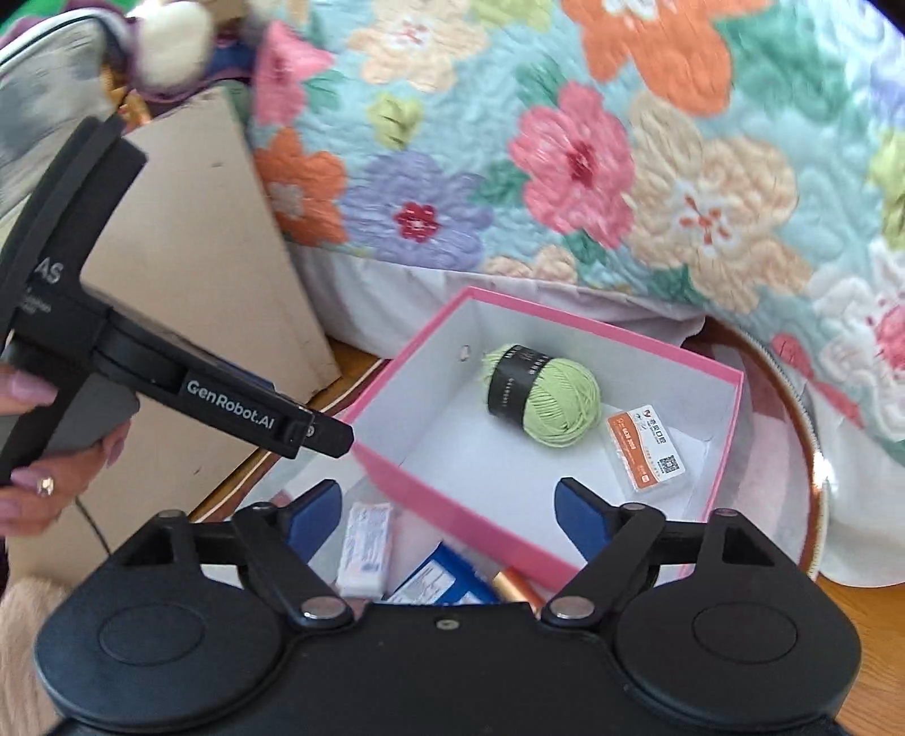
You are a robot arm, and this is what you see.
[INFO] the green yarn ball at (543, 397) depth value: 0.372 m
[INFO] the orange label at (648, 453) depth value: 0.344 m
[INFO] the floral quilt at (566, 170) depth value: 0.345 m
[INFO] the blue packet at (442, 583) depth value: 0.327 m
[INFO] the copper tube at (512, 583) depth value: 0.307 m
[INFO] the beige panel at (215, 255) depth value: 0.360 m
